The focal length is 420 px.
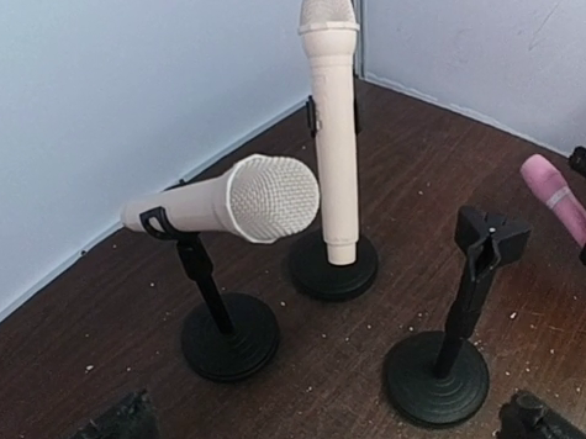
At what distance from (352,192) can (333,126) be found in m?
0.060

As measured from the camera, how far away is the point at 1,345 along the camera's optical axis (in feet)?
1.553

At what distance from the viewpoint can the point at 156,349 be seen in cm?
45.8

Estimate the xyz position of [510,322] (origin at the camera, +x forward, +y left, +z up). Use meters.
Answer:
(0.423, -0.248, -0.121)

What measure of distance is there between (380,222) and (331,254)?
21.6 centimetres

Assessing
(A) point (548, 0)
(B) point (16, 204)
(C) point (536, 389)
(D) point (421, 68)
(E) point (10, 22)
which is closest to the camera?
(C) point (536, 389)

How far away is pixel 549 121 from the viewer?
665mm

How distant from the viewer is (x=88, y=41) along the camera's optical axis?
479mm

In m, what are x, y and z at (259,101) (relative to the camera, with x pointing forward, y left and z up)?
(0.759, 0.064, 0.221)

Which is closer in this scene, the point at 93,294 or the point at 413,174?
the point at 93,294

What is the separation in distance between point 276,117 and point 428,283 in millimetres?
454

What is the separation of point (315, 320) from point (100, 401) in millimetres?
270

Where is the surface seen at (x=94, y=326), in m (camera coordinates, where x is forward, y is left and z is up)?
(0.489, 0.259, -0.139)

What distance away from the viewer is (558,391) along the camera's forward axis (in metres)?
0.354

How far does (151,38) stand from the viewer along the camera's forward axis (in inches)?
21.49

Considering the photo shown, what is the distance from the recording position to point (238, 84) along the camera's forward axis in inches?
27.73

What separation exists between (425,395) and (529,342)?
0.146m

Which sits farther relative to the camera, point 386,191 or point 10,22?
point 386,191

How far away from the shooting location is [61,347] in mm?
468

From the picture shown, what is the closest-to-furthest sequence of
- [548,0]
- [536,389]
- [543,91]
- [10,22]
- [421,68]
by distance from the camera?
[536,389]
[10,22]
[548,0]
[543,91]
[421,68]

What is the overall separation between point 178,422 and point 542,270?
18.50 inches

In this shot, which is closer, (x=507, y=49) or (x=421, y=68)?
(x=507, y=49)

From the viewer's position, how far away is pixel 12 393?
0.420 metres
